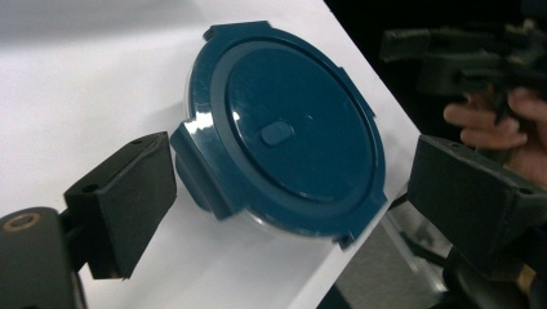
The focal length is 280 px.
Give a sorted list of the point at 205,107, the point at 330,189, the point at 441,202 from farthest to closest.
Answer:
the point at 330,189
the point at 205,107
the point at 441,202

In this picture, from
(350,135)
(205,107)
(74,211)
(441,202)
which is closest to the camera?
(74,211)

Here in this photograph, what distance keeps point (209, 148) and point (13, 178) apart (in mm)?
106

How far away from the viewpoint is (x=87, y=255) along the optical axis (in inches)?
2.58

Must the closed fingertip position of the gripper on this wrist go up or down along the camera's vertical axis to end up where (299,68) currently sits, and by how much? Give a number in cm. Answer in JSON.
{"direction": "up", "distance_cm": 5.5}

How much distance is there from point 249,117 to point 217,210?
2.05 inches

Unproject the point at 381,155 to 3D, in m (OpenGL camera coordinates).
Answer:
(0.080, 0.000, -0.207)

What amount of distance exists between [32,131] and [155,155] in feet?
0.402

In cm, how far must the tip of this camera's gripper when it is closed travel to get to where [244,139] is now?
4.1

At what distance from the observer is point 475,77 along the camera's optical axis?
174 millimetres

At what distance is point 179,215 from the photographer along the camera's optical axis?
18.2cm

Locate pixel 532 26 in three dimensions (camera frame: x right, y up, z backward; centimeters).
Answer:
(19.6, 9.8, -21.2)

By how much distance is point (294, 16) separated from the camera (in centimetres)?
35.9

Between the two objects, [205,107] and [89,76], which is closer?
[205,107]

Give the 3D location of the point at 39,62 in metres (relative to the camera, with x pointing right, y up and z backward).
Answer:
(-0.145, 0.057, -0.172)

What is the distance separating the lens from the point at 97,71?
0.189 meters

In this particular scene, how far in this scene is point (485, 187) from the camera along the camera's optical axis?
72 millimetres

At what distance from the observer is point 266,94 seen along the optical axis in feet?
0.545

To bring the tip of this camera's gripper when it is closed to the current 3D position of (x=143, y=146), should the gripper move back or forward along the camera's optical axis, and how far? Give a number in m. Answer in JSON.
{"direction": "back", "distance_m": 0.023}

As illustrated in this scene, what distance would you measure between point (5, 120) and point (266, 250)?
17.5 centimetres

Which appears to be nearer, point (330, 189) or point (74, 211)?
point (74, 211)

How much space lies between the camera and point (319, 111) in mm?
188

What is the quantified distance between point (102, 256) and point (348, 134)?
163 millimetres

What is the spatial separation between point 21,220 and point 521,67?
0.245m

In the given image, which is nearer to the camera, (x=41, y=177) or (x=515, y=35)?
(x=41, y=177)

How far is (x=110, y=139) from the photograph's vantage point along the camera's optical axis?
17.7 cm

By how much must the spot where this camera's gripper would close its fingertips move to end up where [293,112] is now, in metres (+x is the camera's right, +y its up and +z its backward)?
(0.007, 0.021, -0.065)
